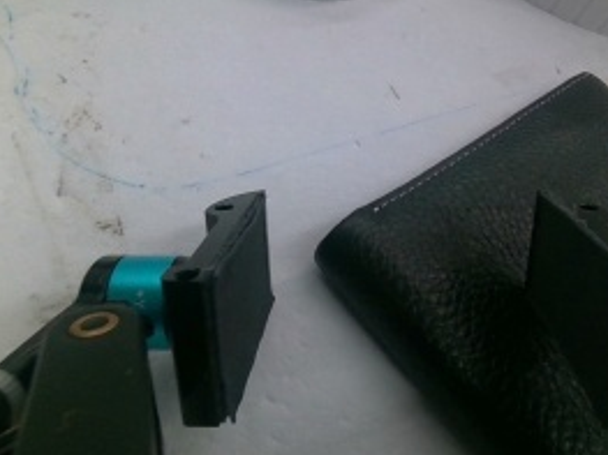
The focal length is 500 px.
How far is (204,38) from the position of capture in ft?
0.47

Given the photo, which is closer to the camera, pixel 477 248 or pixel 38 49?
pixel 477 248

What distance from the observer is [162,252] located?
0.363 feet

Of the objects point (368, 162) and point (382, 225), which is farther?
point (368, 162)

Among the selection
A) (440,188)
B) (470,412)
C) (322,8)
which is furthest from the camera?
(322,8)

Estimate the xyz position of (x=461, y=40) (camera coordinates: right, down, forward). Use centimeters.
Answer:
(5.3, -6.3, 16.2)

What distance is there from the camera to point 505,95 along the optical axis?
153mm

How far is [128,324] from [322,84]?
0.318 feet

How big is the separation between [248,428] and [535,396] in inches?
2.16

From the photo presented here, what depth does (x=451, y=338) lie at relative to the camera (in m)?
0.10

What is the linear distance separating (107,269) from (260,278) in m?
0.02

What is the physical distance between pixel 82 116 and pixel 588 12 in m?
0.17

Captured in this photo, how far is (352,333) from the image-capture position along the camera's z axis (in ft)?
0.35

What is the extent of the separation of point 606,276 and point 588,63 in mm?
133

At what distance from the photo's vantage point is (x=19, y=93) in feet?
0.41

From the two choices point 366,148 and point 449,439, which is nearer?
point 449,439

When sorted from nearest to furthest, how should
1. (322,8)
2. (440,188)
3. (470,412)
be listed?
1. (470,412)
2. (440,188)
3. (322,8)

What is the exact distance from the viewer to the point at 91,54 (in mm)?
134

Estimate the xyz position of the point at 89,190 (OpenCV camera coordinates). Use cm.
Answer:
(-4.7, -0.8, 11.5)

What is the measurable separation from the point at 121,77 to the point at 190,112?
20 mm

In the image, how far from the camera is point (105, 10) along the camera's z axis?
143mm

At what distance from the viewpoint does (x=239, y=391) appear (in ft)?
0.25

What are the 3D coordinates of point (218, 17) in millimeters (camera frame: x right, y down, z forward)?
(-24, -61, 149)
